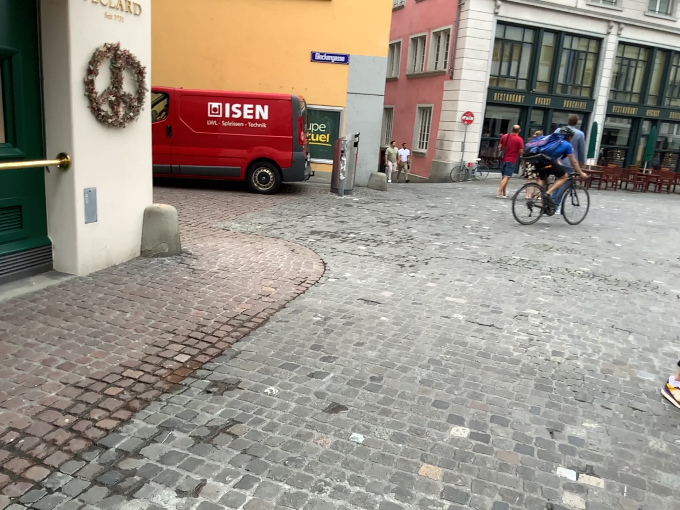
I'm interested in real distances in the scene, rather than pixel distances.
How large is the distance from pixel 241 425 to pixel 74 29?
342cm

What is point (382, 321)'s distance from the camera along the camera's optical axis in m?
4.23

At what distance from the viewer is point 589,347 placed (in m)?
3.91

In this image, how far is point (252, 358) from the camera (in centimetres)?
351

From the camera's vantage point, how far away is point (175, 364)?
11.0ft

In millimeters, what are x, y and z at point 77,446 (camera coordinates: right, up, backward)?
(-1143, -848, -2504)

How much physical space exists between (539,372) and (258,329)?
1.89 m

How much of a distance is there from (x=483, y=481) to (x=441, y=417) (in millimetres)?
531

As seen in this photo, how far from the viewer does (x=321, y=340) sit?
384cm

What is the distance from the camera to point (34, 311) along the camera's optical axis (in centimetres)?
395

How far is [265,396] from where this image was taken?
3.04 meters

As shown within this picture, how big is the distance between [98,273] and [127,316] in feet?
3.55

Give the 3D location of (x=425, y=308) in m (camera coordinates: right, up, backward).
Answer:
(0.73, -0.43, -4.57)

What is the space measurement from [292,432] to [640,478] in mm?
1552

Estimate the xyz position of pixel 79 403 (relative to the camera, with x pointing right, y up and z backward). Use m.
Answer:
(-1.29, -0.75, -2.86)

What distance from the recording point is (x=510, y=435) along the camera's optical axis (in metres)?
2.73

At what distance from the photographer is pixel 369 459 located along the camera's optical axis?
2.48m

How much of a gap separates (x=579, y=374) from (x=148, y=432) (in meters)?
2.51
